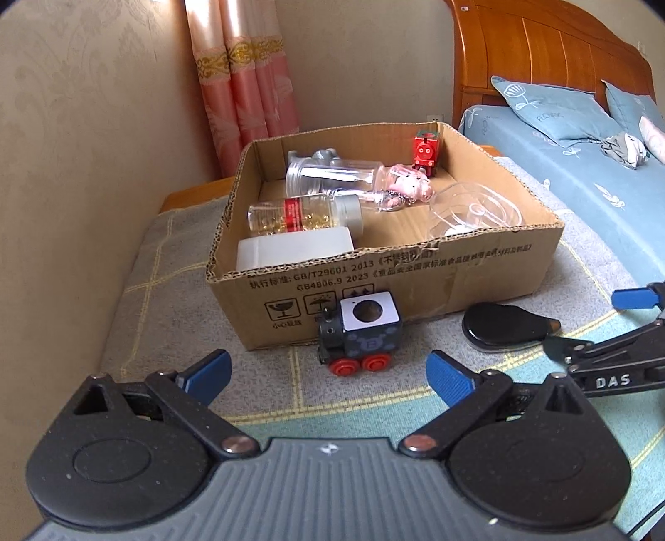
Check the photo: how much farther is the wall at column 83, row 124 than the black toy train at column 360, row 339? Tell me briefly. Roughly 3.8 cm farther from the camera.
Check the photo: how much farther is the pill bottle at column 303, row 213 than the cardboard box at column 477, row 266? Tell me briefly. Roughly 5.0 cm farther from the camera.
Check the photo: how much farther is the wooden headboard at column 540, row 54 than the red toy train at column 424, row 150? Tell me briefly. Roughly 53.8 cm farther from the camera.
